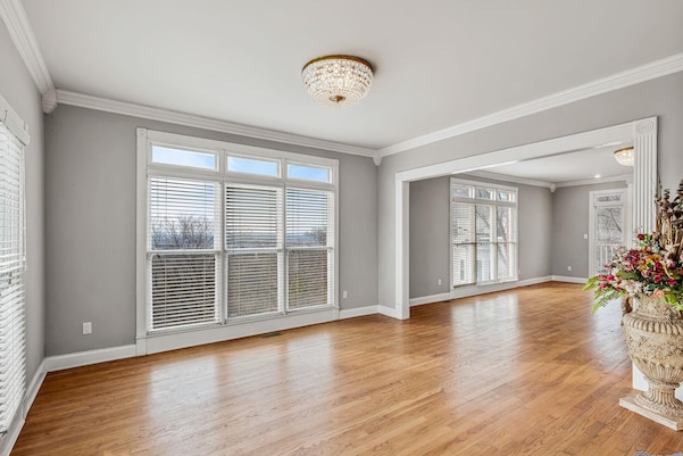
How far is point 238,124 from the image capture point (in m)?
4.43

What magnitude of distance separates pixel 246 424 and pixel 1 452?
4.57ft

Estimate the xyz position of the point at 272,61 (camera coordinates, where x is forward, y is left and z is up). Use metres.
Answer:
(2.85, 0.57, 1.36)

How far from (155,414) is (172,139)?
114 inches

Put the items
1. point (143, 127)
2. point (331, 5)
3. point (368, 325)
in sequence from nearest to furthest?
point (331, 5) → point (143, 127) → point (368, 325)

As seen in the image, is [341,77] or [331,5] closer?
[331,5]

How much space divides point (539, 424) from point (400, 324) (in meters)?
2.75

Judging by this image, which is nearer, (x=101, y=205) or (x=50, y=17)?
(x=50, y=17)

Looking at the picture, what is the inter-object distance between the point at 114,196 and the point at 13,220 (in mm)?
1448

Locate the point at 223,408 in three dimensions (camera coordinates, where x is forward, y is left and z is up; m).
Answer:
(2.66, 0.92, -1.40)

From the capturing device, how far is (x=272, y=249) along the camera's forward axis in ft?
15.7

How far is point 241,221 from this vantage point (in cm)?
453

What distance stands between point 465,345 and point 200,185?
3754 mm

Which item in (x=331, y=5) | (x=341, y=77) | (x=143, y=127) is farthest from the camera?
(x=143, y=127)

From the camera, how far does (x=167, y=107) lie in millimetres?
3868

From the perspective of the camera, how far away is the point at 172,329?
4.00 m

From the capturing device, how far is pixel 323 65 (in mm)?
2724

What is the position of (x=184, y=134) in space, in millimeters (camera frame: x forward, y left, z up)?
(4138, 1873, 1109)

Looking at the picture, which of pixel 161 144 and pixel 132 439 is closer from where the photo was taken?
pixel 132 439

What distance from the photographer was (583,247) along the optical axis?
9.13m

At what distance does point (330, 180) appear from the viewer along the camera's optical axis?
5.37 metres

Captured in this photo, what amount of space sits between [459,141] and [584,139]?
1443 millimetres

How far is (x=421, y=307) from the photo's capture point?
6361 millimetres
